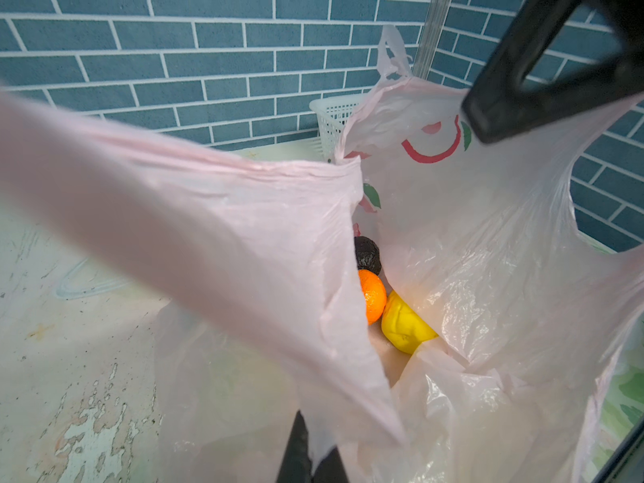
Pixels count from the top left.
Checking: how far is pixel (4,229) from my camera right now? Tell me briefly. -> Measured from the camera, pixel (4,229) is 0.386 meters away.
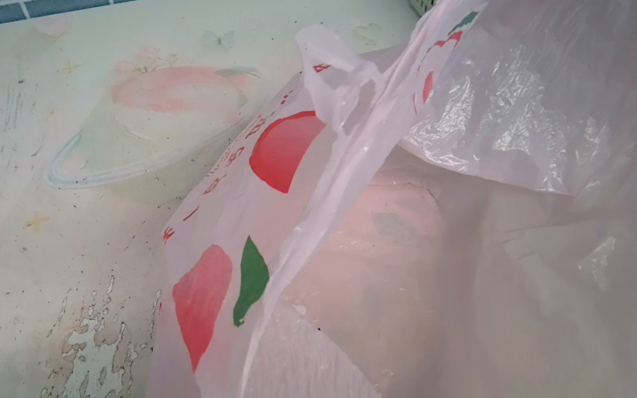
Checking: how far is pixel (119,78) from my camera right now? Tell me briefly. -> Measured from the camera, pixel (119,78) is 0.436 meters away.
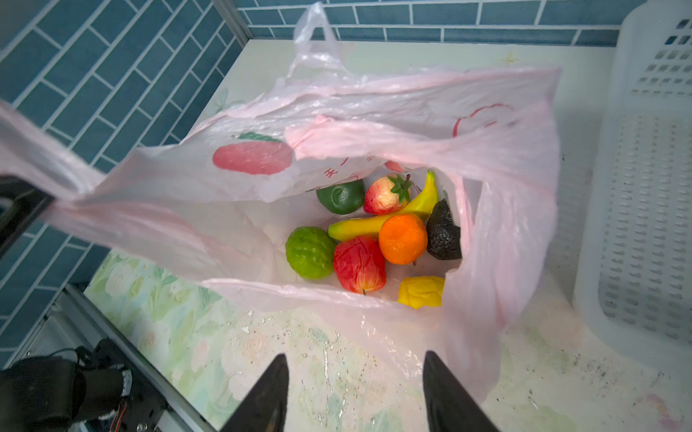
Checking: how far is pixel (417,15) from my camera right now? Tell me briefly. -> Measured from the camera, pixel (417,15) is 0.477 meters away.
